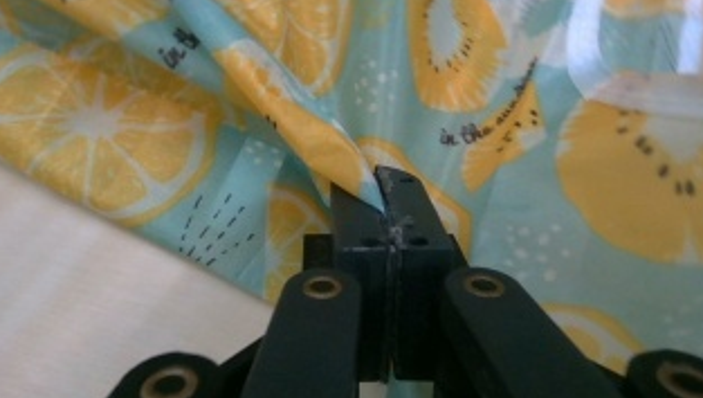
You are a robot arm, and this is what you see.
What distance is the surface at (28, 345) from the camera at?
3.7in.

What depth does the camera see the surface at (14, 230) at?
4.0in.

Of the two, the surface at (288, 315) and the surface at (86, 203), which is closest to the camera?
The surface at (288, 315).

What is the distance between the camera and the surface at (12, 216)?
4.0in.

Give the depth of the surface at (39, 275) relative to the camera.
3.9in.

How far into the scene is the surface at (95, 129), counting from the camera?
3.6in.

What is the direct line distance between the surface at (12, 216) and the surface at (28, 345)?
1.1in.

